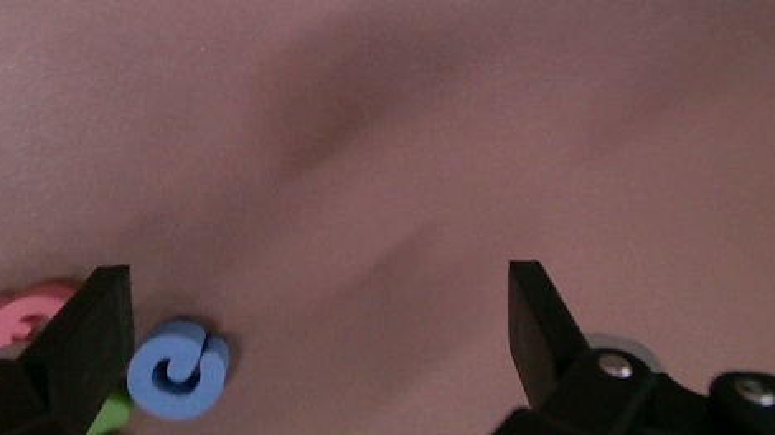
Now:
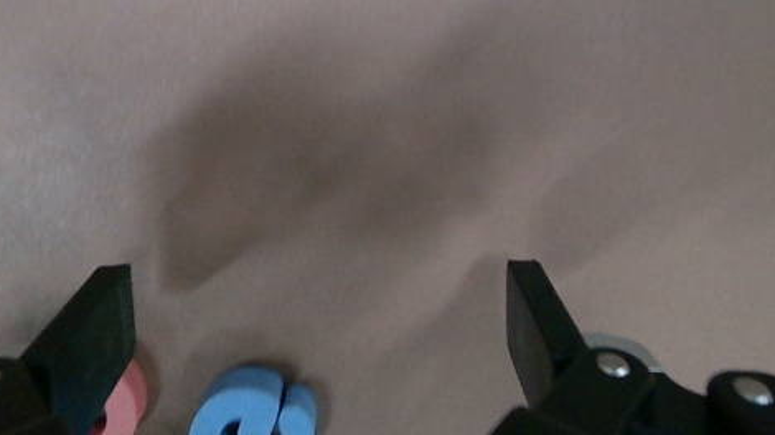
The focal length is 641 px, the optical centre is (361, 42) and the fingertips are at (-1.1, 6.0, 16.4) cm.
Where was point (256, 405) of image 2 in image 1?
[183, 349]
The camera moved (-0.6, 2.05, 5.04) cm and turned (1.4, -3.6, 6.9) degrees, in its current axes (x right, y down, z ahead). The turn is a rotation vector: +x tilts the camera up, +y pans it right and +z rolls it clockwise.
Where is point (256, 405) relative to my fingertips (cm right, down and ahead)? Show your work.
Match in image 1: (183, 349)
Lens distortion: small
With the camera's turn undone = (183, 349) rotated by (-1.4, 3.6, -6.9) degrees = (262, 381)
Disparity in y = 381 − 405 = -24 px
Pixels from centre = 381 − 42 = 339 px
Depth = (focal length × move down − pixels from centre × move ahead) ÷ disparity = (641 × 2.05 − 339 × 5.04) ÷ (-24) = (1314.05 − 1708.56) ÷ (-24) = -394.51 ÷ (-24) = 16.4 cm
Right of the camera ≈ -2.7 cm
Down from the camera ≈ 9.4 cm
From the fingertips = (right, down, depth) − fingertips = (-2.7, 9.4, 16.4) − (-1.1, 6.0, 16.4) = (-1.6, 3.4, 0.0) cm
Between the fingers? no
